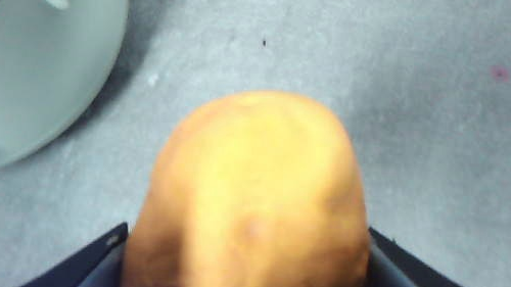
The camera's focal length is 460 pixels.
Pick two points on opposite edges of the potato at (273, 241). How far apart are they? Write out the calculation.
Physical size ≈ 6.2 cm
Endpoints: (127, 241), (369, 241)
Apparent size = 369 − 127 = 242 px
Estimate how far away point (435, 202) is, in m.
0.30
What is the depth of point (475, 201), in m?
0.29
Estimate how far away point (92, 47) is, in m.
0.29
